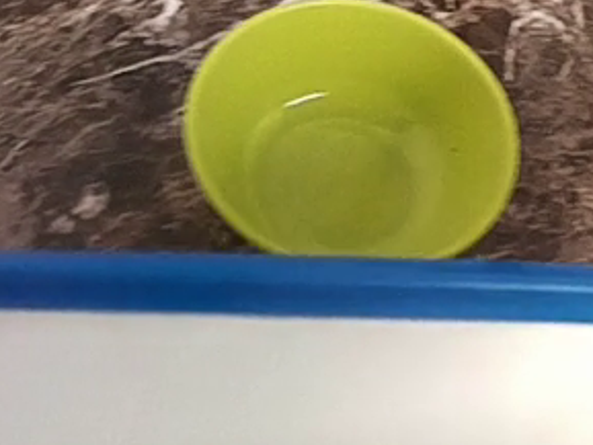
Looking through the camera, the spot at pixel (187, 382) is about 78 millimeters away.
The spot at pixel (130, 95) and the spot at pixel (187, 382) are 240 millimeters apart.
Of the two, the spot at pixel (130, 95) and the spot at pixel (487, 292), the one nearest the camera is the spot at pixel (487, 292).
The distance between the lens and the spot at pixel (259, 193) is 265 millimeters.
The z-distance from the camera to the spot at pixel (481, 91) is 252 millimeters.
